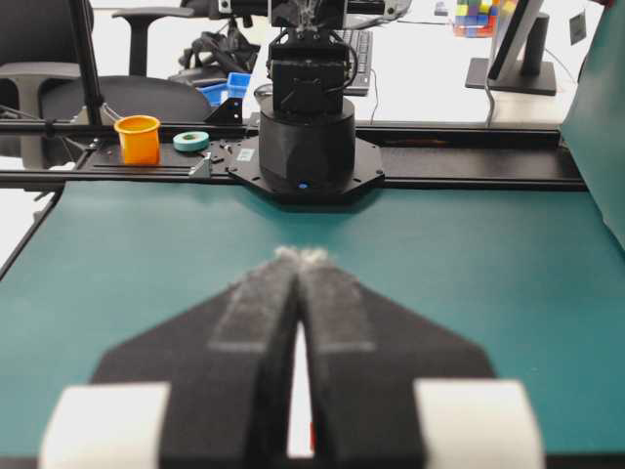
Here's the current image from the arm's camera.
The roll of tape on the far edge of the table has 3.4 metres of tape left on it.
### Not the pixel distance, the real one: how far is point 141,63 from the orange cup at 138,140 (meters)? Reply in plain English.
It's about 1.013 m.

### How far away does point 365,78 sit from the point where this was shot (meters)? Reply in plain English.
The depth is 1.289 m.

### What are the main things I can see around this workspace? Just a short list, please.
Table, robot base, cup, tape roll, chair, keyboard, monitor

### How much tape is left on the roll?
3.4 metres

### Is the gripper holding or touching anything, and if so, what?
Possibly a thin white and red object between the fingers; unclear

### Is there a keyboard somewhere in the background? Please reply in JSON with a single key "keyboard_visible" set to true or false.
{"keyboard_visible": true}

